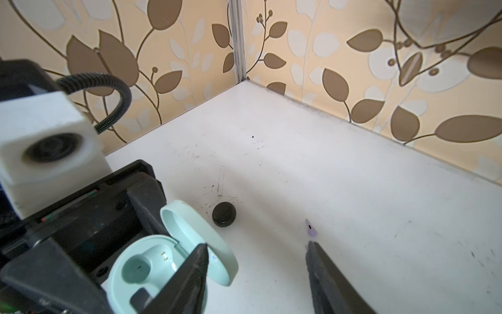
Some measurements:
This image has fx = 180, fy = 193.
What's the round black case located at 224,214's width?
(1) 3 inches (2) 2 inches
2
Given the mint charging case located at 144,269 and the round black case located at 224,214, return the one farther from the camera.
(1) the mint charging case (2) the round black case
2
